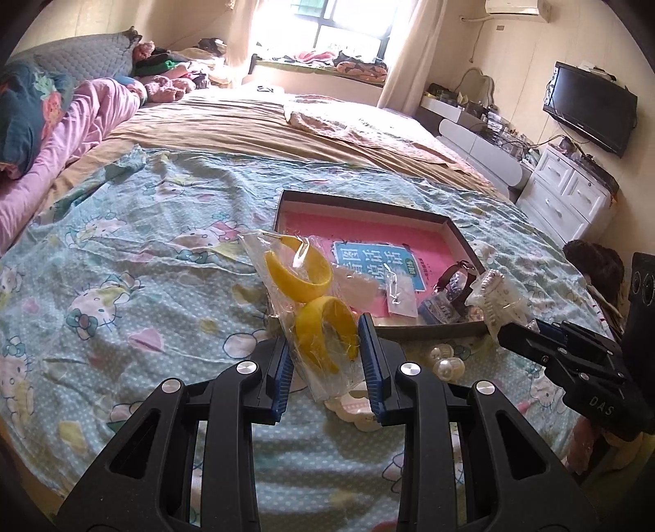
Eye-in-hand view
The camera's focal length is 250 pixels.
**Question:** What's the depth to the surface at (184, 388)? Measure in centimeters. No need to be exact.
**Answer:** roughly 6 centimeters

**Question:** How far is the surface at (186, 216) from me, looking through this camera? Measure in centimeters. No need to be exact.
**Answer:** roughly 33 centimeters

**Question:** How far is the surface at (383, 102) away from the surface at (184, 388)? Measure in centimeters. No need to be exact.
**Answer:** roughly 294 centimeters

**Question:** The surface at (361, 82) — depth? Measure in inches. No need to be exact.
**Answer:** roughly 89 inches

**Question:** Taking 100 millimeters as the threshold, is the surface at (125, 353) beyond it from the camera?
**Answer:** yes

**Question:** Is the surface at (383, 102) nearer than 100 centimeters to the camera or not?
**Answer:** no

